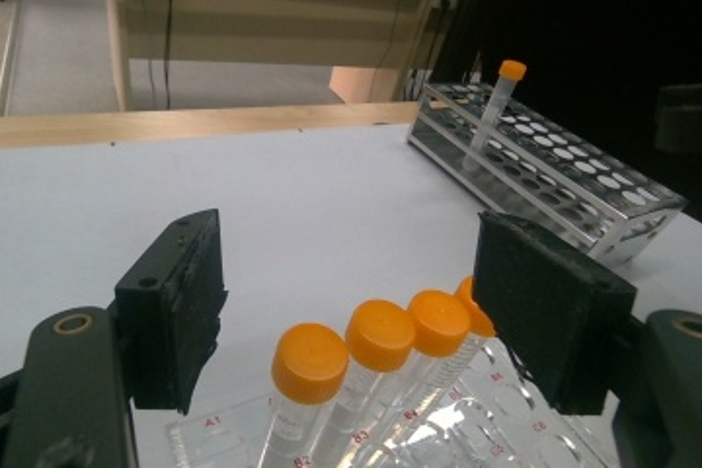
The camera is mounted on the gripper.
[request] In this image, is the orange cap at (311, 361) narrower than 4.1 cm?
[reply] yes
